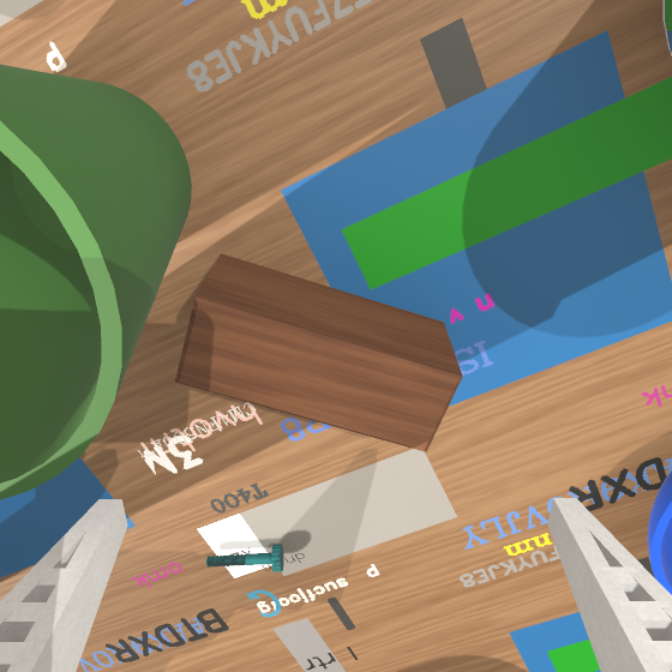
Estimate how far the cup at [43, 281] lies from the bolt at [251, 559] in the physical scene. Round it. Write numbers in words. Answer: twelve centimetres
farther from camera: the point at [538, 348] or the bolt at [251, 559]? Answer: the bolt at [251, 559]
As seen in the photo, which lies farther from the camera: the point at [396, 291] or the block at [319, 354]? Answer: the point at [396, 291]
Depth to the cup at [43, 281], please. Round it. Write numbers in words. Answer: sixteen centimetres
Report the depth value at the point at [485, 247]. Round it. Write numbers in words. Answer: seventeen centimetres
how far away is the point at [305, 642] from the camera in this shot
Round it. Write numbers in words. Answer: twenty-five centimetres
